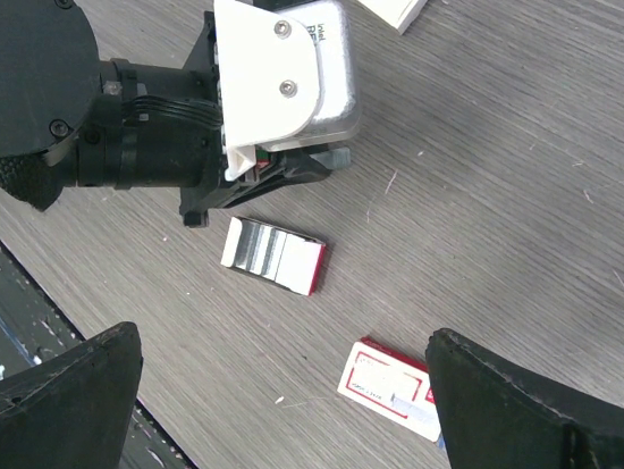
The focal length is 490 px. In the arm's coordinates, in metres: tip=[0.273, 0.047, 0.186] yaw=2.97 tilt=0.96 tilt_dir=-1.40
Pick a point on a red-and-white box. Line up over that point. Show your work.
Red-and-white box: at (384, 383)
Where the gripper would land: (407, 310)
Offset right in the image ≈ -0.012 m
Offset up in the image ≈ -0.045 m
Image right, in the arm's axes = (cos(yaw), sin(yaw)) = (cos(2.97), sin(2.97)) = (-0.985, 0.171)
Image up, in the arm's axes = (-sin(yaw), cos(yaw)) = (-0.171, -0.985)
Move = offset right · image right + offset up · image up = -0.012 · (-0.985, 0.171) + (-0.045) · (-0.171, -0.985) = (0.020, 0.042) m
Goal = tip + move = (0.273, 0.047) + (0.020, 0.042) = (0.293, 0.089) m
Length of the move = √(0.020² + 0.042²) = 0.047 m
Lined up already (within 0.02 m)? 0.047 ≥ 0.02, so no
